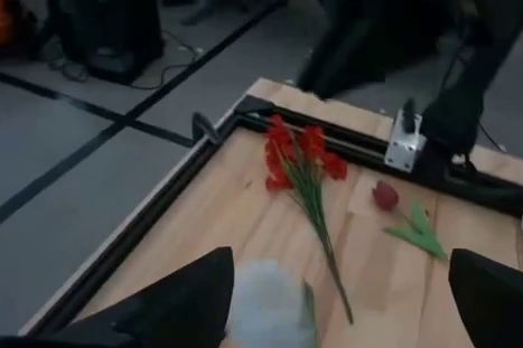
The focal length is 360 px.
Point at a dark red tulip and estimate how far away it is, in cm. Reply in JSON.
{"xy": [384, 191], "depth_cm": 59.5}
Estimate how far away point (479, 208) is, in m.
0.64
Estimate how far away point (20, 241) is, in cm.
142.1
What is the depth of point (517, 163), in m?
0.74
